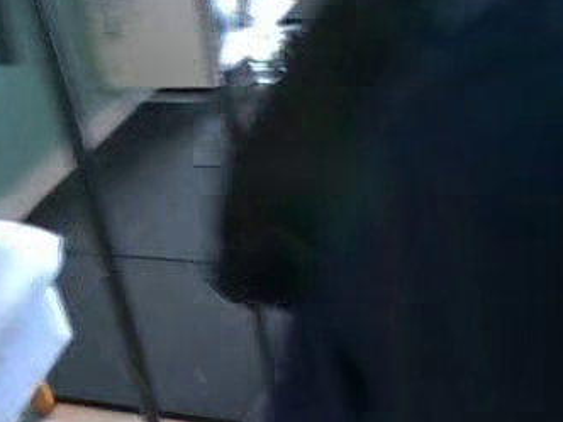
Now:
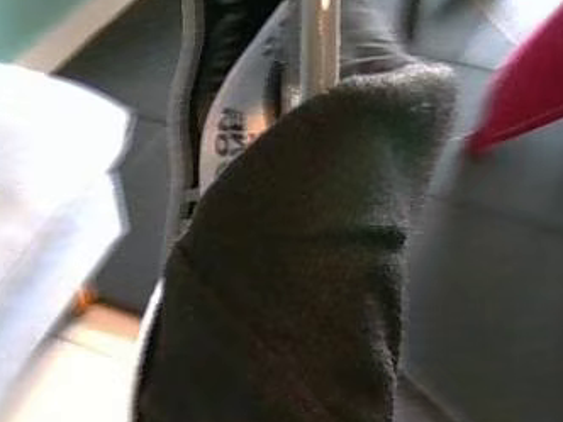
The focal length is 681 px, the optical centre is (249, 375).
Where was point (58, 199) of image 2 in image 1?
[10, 303]
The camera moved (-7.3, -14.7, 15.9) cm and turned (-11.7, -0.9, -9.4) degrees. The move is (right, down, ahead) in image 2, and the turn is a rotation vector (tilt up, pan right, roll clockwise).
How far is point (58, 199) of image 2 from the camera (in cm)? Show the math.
Match in image 1: (10, 303)
Lens distortion: small
Without the rotation = (10, 303) rotated by (11.7, 0.9, 9.4) degrees = (38, 119)
Shift in y = 119 − 199 = -80 px
Pixels from centre = 119 − 375 = -256 px
Depth = (focal length × move down − pixels from centre × move ahead) ÷ shift = (681 × (-14.7) − (-256) × 15.9) ÷ (-80) = (-10010.7 − (-4070.4)) ÷ (-80) = -5940.3 ÷ (-80) = 74.3 cm
